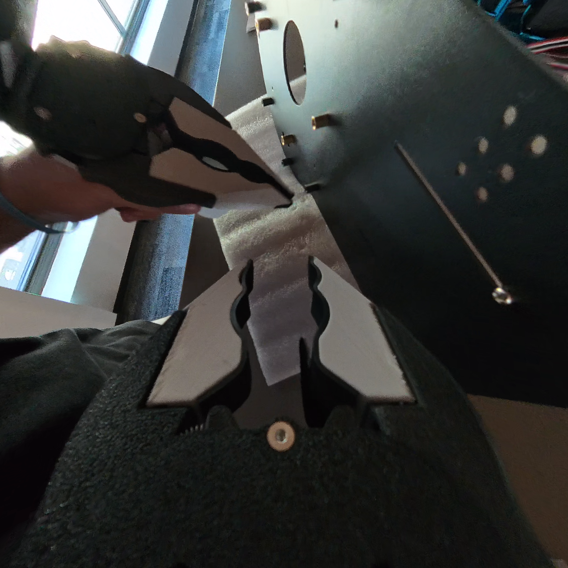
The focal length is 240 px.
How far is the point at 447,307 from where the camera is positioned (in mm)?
96

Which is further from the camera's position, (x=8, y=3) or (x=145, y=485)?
(x=8, y=3)

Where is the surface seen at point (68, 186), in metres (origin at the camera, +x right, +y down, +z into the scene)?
(-0.144, -0.065, 0.159)

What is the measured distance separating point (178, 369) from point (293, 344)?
0.357ft

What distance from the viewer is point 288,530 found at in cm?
4.0

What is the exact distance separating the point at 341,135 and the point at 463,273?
0.092 metres

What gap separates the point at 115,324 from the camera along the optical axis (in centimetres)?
152.3

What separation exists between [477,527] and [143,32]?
3.329 metres

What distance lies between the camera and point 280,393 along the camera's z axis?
16.4 cm

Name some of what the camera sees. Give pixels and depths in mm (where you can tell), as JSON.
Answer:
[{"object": "foam", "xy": [276, 245], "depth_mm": 199}, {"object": "window", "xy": [77, 24]}, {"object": "short black standoff", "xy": [313, 186], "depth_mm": 181}, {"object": "long thin rod", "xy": [455, 222], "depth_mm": 80}, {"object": "plate", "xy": [399, 92], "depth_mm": 83}]

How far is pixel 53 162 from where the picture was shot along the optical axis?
0.150 m

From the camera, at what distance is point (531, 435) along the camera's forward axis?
127 mm

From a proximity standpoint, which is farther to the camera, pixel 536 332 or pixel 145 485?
pixel 536 332

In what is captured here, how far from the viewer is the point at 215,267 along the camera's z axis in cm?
21.2

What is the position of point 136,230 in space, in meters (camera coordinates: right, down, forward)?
(-1.098, -0.398, 1.778)

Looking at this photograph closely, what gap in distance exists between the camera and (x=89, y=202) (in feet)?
0.569

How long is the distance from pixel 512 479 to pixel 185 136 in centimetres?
27.3

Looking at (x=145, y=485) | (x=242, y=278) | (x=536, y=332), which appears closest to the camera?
(x=145, y=485)
